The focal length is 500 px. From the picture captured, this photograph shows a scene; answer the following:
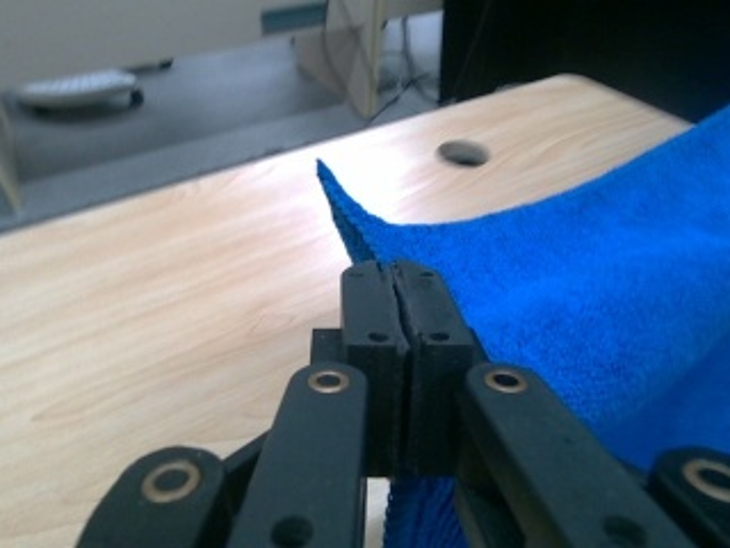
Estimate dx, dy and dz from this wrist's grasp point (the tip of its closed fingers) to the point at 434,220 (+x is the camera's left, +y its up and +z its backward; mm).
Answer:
(-52, 51, -288)

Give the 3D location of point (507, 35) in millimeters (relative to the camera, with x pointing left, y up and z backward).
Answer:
(-423, 711, -1495)

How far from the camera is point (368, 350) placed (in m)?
0.081

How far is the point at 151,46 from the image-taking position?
4.185ft

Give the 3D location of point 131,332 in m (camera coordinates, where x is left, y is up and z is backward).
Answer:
(0.148, -0.037, -0.304)

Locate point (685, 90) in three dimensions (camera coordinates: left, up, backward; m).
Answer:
(-0.767, 0.441, -1.226)

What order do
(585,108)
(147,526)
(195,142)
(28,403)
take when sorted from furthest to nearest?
(195,142)
(585,108)
(28,403)
(147,526)

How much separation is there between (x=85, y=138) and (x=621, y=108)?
62.39 inches

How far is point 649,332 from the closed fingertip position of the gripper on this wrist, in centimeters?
9.6

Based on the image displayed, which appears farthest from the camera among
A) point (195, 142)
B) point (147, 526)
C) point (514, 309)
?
point (195, 142)

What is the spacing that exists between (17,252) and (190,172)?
1.167 meters

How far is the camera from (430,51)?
2.061 meters

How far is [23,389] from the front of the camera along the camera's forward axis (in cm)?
27.0

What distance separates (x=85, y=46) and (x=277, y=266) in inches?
46.82

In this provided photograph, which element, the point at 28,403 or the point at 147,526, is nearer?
the point at 147,526

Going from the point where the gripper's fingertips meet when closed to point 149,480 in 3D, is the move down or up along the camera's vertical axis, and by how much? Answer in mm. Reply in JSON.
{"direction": "down", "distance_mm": 17}

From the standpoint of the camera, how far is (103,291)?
32.8cm

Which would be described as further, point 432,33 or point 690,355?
point 432,33

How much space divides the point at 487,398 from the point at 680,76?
145.8cm

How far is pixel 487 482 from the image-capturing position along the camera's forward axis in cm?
7.0

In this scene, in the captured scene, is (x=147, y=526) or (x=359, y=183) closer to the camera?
(x=147, y=526)

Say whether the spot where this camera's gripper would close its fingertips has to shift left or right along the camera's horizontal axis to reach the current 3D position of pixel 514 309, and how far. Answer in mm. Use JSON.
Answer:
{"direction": "right", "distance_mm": 42}

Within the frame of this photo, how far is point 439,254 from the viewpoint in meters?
0.167

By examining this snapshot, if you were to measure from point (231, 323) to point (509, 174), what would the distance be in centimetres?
28.6

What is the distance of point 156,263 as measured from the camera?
35.0 centimetres

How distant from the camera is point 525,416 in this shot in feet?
0.215

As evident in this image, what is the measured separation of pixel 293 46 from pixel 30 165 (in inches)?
49.02
